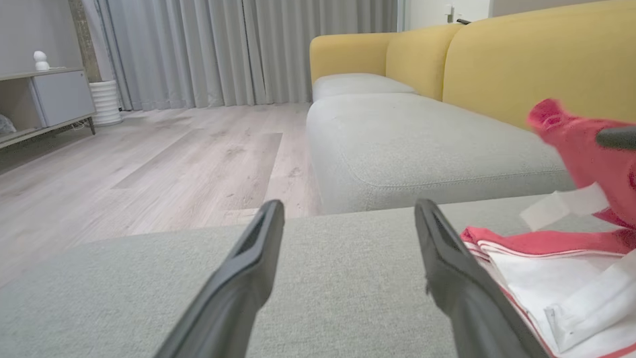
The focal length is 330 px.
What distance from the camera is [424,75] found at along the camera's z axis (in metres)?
1.799

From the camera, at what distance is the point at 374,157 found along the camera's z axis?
2.248 feet

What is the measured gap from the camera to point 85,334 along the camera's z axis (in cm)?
25.5

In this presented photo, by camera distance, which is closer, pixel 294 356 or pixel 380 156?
pixel 294 356

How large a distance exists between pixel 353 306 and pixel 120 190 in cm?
158.5

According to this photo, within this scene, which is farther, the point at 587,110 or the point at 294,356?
the point at 587,110

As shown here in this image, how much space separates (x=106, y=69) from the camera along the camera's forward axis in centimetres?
340.7

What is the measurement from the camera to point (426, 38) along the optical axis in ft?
5.824

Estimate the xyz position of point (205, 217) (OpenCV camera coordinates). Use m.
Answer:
(-0.415, 0.144, 1.252)

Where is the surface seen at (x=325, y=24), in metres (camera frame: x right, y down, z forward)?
(0.077, -1.604, 3.414)

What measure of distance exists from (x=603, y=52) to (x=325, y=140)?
0.717m

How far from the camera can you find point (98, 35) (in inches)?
130.87

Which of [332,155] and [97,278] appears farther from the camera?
[332,155]

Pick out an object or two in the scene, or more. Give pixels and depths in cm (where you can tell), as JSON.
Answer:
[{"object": "potted plant", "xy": [75, 1], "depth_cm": 268.8}, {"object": "garment", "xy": [622, 303]}]

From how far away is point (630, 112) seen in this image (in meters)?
0.614

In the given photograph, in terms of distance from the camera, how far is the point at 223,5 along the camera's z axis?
3340 mm

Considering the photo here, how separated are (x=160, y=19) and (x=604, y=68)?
3.723 meters

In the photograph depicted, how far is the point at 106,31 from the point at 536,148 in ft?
13.026
